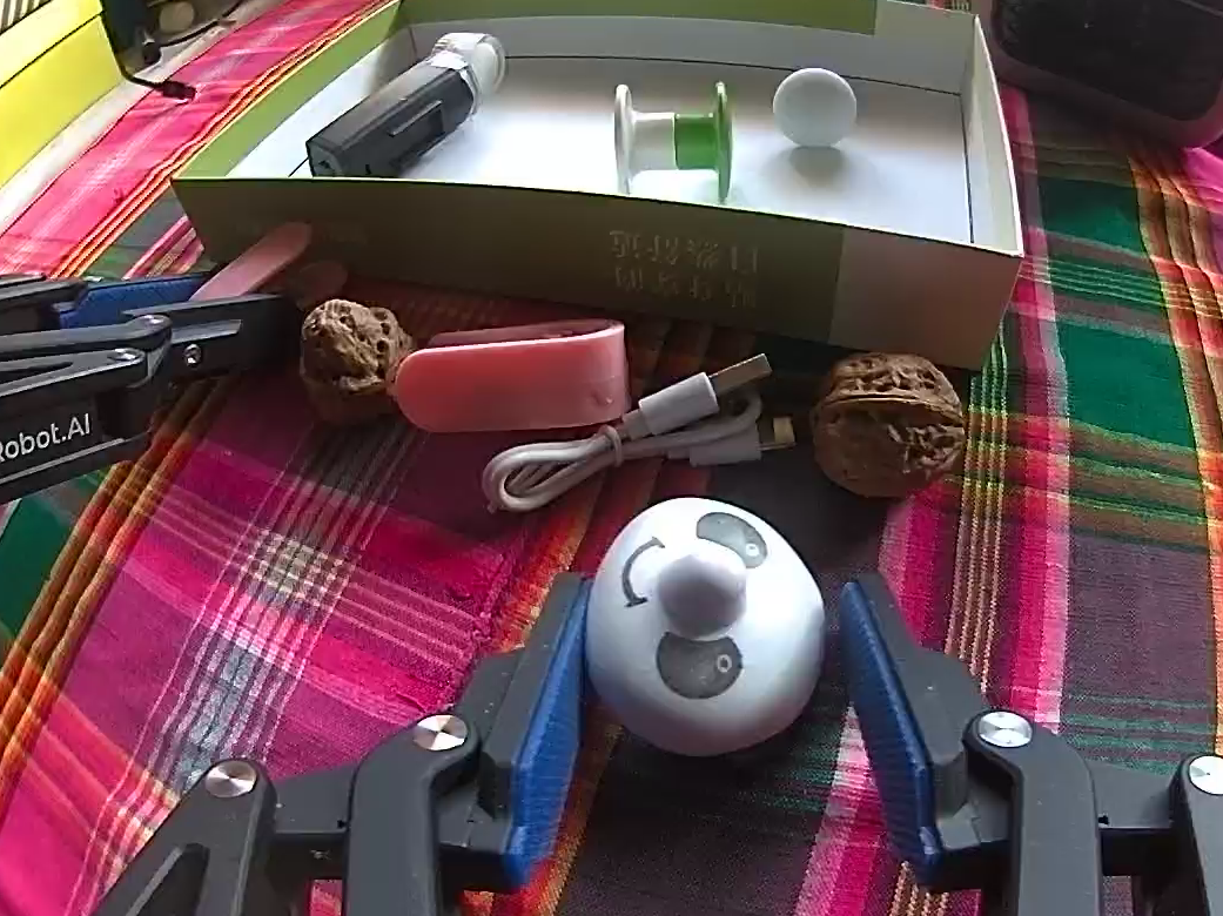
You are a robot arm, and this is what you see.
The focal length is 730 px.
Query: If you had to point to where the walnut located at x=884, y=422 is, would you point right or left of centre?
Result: right
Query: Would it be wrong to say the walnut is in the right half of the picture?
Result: no
